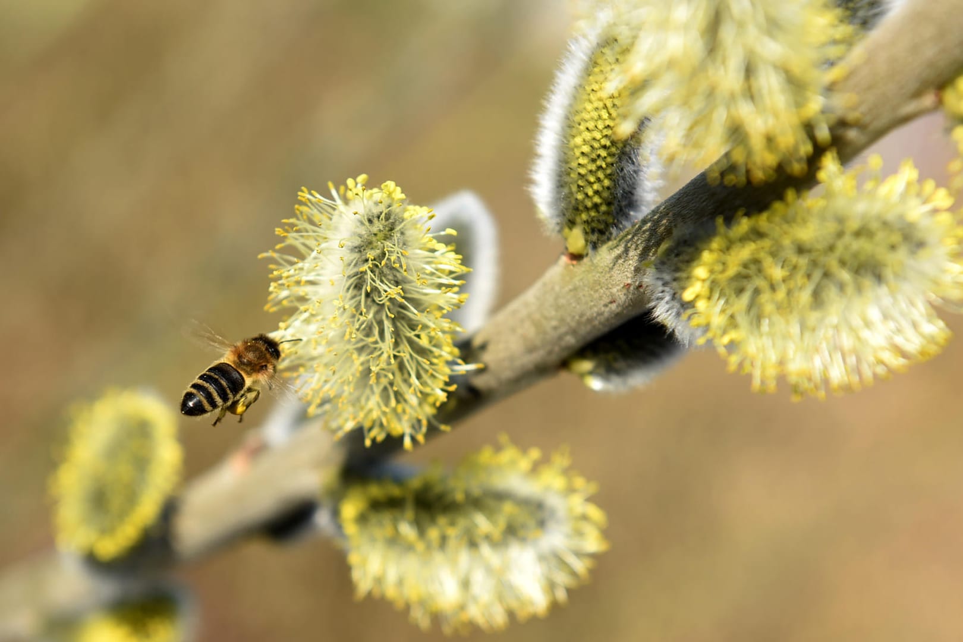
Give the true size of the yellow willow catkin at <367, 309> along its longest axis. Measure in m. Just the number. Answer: 0.029
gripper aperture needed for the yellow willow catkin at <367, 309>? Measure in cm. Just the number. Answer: 2.0
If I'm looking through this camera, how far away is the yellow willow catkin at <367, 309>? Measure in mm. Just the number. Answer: 96
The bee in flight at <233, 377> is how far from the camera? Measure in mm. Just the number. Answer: 114
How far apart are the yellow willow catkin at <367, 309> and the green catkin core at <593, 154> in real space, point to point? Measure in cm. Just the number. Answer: 2.8
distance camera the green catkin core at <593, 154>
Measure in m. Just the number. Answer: 0.089
